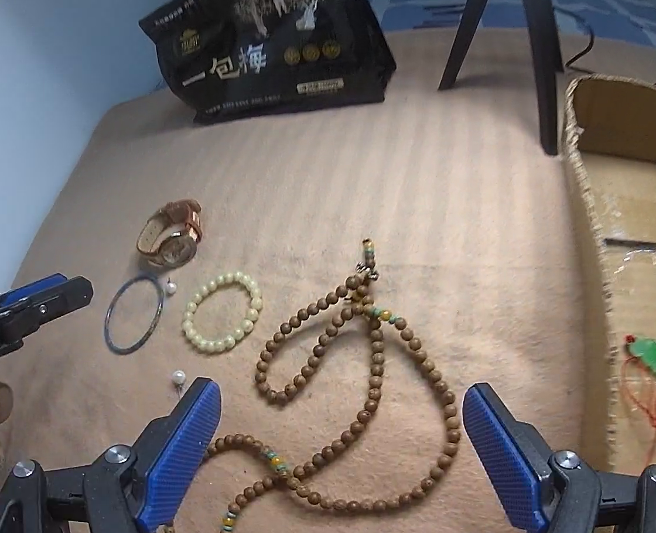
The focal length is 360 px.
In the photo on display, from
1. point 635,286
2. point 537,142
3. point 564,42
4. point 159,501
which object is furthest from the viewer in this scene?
point 564,42

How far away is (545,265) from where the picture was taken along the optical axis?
0.583 ft

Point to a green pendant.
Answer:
(655, 355)

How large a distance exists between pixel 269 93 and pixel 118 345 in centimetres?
27.4

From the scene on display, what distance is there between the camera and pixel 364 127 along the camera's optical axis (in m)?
0.29

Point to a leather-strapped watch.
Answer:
(174, 233)

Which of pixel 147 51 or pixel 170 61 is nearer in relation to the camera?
pixel 170 61

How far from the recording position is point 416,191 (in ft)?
0.77

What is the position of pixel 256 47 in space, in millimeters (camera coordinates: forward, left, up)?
(300, 71, 214)

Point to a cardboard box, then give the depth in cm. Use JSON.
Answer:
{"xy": [646, 252], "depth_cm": 15.1}

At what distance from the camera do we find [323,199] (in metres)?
0.26

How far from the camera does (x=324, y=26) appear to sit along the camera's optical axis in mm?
262

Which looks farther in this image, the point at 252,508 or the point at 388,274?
the point at 388,274

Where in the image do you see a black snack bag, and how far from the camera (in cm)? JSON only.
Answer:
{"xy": [271, 36], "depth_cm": 28.5}

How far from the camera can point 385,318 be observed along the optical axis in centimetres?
18.3

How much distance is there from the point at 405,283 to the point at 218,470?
6.06 inches

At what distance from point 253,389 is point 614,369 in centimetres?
18.0

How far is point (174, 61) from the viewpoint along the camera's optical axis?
0.33 m

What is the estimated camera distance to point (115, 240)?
33.1cm

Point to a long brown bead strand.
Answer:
(370, 406)

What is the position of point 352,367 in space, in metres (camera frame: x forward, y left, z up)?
(0.186, -0.013, -0.053)

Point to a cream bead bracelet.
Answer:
(222,311)

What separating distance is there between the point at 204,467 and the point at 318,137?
0.27 meters
